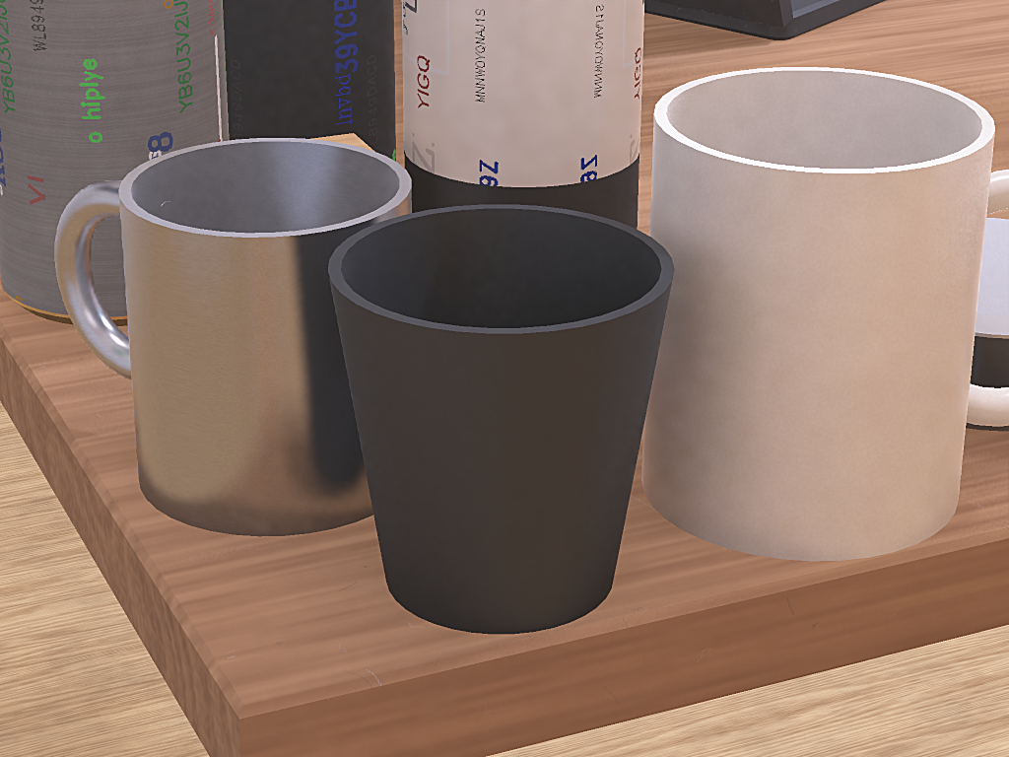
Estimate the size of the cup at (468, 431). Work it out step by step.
Real size ≈ 10.5 cm
Opposite edges: (431, 622), (514, 204)
Size in pixels = √((514 − 431)² + (622 − 204)²) = 426 px
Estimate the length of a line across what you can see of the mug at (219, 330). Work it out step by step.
Real size ≈ 10.6 cm
Opposite edges: (195, 526), (244, 139)
Size in pixels = √((244 − 195)² + (526 − 139)²) = 390 px
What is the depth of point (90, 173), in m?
0.68
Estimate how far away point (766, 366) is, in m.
0.55
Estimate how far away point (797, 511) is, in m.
0.57
